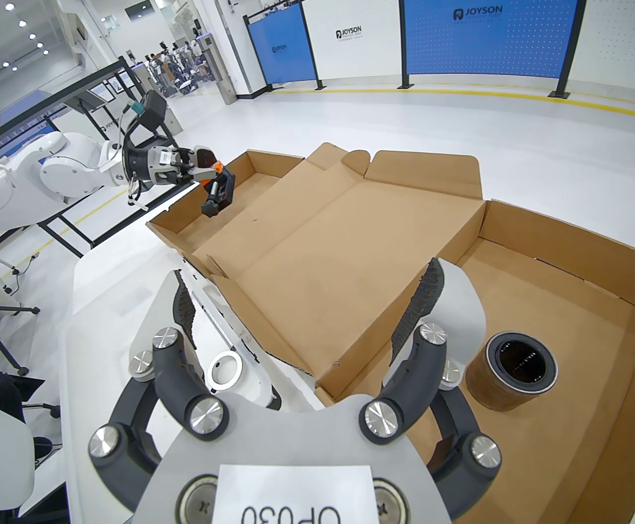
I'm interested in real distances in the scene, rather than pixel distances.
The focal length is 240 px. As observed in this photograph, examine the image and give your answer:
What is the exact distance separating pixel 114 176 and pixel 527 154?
201.3 centimetres

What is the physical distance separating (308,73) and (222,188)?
3.70m

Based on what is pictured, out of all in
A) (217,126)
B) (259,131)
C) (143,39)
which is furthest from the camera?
(143,39)

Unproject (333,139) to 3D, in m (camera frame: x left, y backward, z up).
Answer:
(-0.278, -2.246, 1.131)

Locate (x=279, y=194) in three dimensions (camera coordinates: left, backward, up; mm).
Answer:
(49, -466, 123)

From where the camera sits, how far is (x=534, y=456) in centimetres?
18.3

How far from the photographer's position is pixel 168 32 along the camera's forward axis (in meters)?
4.36

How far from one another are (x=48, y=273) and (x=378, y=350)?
3.46m

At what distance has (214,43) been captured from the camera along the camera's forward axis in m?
3.78

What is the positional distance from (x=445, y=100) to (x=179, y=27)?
526.6 cm

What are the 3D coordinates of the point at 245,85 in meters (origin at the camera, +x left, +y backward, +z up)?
(0.975, -3.939, 2.926)

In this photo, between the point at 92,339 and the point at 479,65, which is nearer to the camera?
the point at 92,339

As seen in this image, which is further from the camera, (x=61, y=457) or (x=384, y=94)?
(x=384, y=94)

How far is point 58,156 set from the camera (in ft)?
1.20

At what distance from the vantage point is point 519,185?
48.49 inches

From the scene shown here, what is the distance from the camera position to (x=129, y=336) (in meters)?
0.41

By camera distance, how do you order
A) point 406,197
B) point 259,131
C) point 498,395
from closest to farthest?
1. point 498,395
2. point 406,197
3. point 259,131

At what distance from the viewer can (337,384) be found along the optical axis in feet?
0.79

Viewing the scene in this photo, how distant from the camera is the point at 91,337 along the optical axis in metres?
0.39

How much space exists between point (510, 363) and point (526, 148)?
6.140 ft

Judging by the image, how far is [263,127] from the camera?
3.01m

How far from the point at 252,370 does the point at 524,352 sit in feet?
0.94

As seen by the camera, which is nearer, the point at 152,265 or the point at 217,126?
the point at 152,265
